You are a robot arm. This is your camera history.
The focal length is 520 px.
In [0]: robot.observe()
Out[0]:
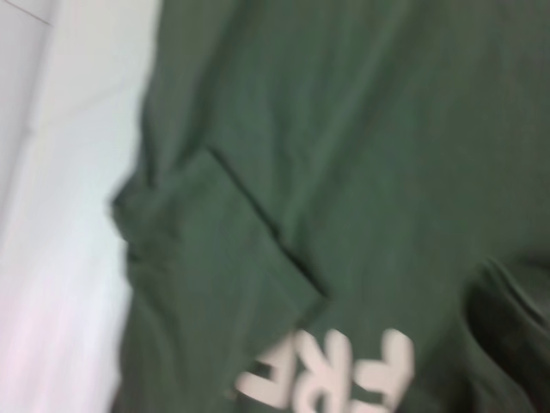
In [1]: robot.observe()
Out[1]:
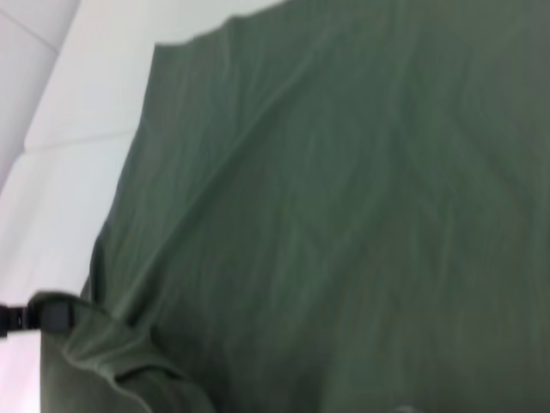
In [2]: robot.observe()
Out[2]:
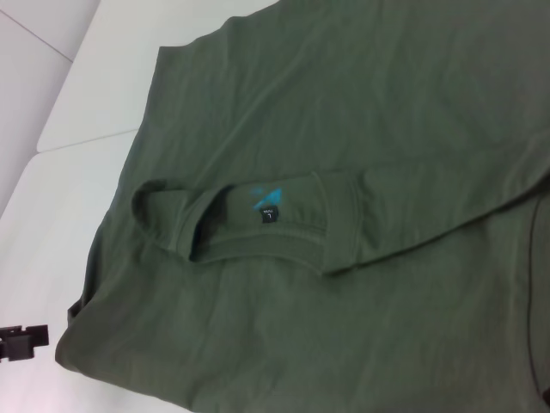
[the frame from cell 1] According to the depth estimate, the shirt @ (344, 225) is 39.1 cm from the camera.
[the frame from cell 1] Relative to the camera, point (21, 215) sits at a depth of 75.5 cm.
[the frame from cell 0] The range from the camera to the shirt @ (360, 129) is 30.2 cm.
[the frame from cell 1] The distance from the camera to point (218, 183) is 49.9 cm.
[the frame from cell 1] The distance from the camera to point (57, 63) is 90.4 cm.
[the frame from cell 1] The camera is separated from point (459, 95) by 37.7 cm.
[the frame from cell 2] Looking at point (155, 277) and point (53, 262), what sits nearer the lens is point (155, 277).
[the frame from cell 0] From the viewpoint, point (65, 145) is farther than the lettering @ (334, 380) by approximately 39.5 cm.
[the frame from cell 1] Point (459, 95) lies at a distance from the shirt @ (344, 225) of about 12.4 cm.
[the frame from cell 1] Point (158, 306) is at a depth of 47.7 cm.
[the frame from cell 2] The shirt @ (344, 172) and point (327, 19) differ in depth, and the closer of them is the shirt @ (344, 172).
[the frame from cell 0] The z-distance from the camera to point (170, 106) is 47.4 cm.
